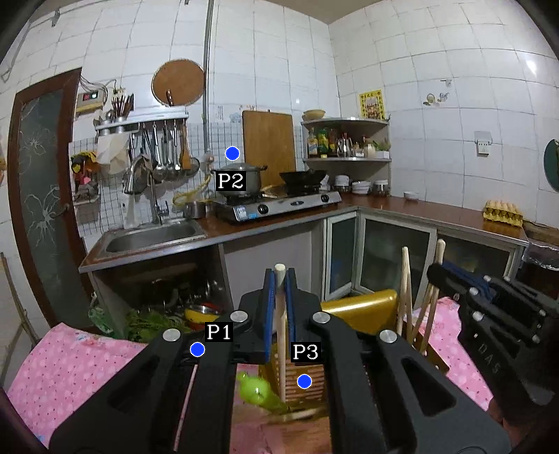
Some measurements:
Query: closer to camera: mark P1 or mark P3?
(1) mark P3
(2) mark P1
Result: 2
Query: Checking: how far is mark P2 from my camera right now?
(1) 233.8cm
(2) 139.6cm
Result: 2
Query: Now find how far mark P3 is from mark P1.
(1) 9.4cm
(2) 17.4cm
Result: 2
